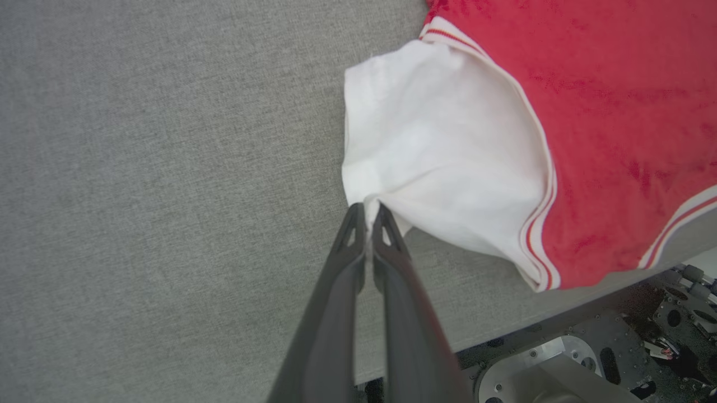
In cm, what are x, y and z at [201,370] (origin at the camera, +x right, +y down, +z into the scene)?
(-8.6, 9.9, 14.7)

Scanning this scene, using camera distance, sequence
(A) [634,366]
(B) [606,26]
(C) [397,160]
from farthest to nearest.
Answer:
(A) [634,366]
(B) [606,26]
(C) [397,160]

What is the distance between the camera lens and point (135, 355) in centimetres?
14.2

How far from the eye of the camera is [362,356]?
0.16 m

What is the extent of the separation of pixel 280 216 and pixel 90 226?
0.10m

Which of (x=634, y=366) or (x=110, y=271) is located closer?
(x=110, y=271)

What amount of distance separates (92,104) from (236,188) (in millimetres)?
87

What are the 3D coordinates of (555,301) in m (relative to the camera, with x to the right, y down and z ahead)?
(0.124, 0.069, 0.167)

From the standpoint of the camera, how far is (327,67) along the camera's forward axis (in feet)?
0.47

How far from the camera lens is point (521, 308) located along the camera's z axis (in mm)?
165

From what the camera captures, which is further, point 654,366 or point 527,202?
point 654,366

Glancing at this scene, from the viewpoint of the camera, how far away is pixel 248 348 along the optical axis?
14.8 centimetres

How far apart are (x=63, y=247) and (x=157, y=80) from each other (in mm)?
100

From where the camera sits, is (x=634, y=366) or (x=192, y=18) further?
(x=634, y=366)

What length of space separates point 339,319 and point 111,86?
0.17 m

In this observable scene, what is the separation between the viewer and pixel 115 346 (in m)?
0.14

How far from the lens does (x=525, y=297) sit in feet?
0.54

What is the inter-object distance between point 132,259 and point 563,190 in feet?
0.78

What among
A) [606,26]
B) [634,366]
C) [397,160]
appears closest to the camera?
[397,160]

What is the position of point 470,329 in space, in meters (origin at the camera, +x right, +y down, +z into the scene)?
(0.069, 0.084, 0.164)

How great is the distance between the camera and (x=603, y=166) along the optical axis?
155mm

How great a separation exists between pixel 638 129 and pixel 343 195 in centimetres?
18.0

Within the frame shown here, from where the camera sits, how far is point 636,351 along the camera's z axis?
1.223 ft
